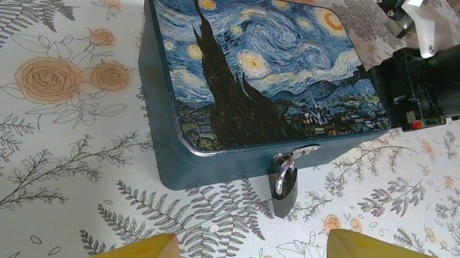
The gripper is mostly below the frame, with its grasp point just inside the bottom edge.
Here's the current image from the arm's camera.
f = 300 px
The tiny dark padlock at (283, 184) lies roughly 13 centimetres from the fingertips.
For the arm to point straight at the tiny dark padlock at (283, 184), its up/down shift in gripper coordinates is 5 centimetres down.
